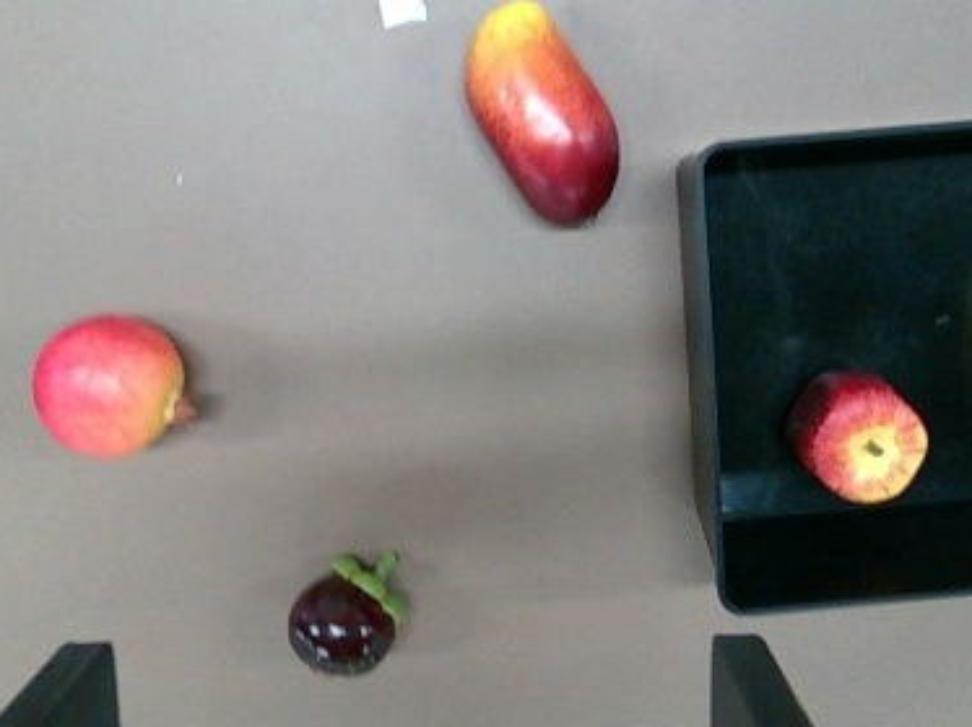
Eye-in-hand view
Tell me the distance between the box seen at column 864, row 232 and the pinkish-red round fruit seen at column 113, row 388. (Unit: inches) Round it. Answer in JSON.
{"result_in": 17}
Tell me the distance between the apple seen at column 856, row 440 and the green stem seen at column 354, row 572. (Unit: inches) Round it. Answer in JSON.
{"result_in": 11}
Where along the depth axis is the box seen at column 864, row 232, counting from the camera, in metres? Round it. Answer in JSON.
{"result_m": 0.58}
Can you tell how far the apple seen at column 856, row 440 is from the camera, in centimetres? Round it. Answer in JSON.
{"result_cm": 54}
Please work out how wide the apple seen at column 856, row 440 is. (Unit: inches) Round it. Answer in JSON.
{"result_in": 3}
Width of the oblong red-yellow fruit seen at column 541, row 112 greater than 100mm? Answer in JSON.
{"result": false}
